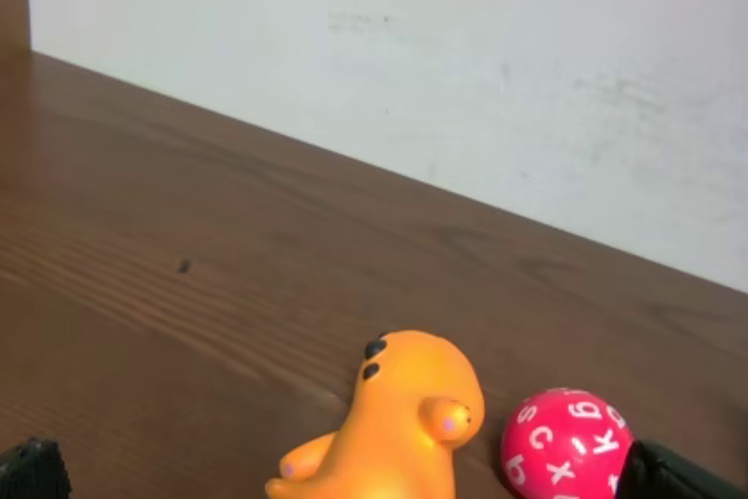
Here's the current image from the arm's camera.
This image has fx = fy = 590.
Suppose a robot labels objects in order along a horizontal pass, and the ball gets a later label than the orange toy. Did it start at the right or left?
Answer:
left
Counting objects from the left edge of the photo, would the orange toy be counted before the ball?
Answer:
yes
